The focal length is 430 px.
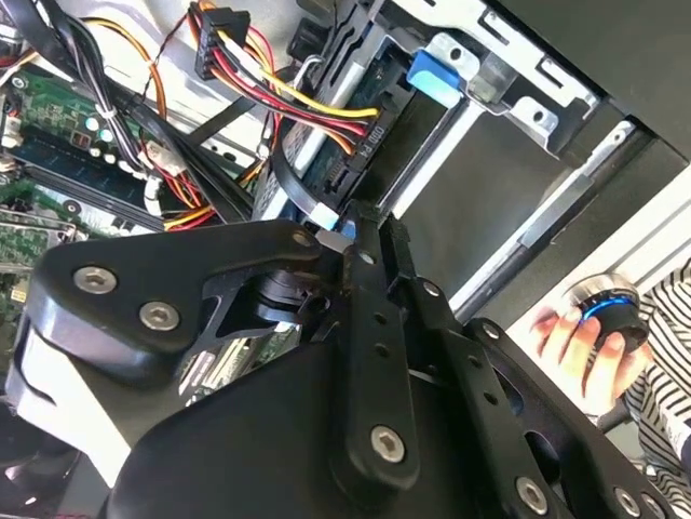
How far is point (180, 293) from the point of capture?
7.7 centimetres

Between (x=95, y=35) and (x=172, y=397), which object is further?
(x=95, y=35)

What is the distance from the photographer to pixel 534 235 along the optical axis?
0.155 metres

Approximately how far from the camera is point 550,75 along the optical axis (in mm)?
122

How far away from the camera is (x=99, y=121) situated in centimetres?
26.5

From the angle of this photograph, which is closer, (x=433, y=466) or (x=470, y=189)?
(x=433, y=466)

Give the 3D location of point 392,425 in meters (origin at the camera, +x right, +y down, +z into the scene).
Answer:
(0.008, 0.026, 0.066)

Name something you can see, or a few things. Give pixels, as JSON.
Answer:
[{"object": "flat black disk wire", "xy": [290, 178]}]

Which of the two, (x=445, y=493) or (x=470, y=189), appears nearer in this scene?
(x=445, y=493)

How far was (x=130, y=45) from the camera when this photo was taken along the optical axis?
0.254 m

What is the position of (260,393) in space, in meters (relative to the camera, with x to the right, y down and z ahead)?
(-0.013, 0.022, 0.070)

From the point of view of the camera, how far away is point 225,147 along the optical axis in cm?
29.5

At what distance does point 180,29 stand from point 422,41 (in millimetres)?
192

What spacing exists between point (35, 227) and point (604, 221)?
335mm

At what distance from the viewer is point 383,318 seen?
0.091 metres

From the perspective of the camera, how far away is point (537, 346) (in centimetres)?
42.6

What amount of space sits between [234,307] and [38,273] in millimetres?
45
